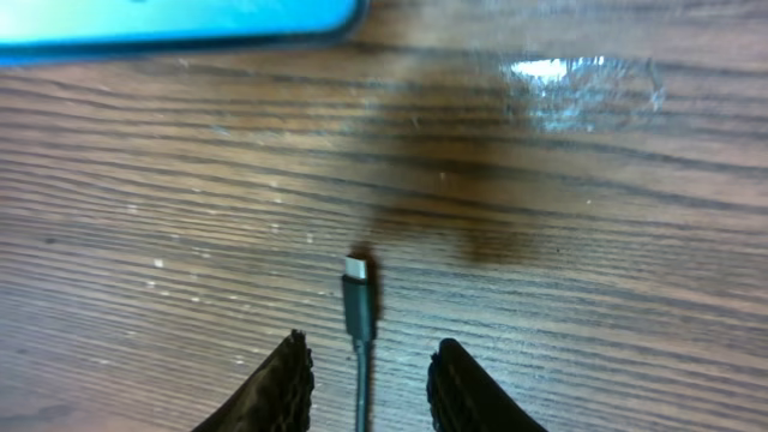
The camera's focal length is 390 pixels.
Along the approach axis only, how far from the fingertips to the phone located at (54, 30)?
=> around 7.4 cm
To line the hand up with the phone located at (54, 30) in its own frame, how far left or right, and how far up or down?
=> left 11.2 cm / up 7.4 cm
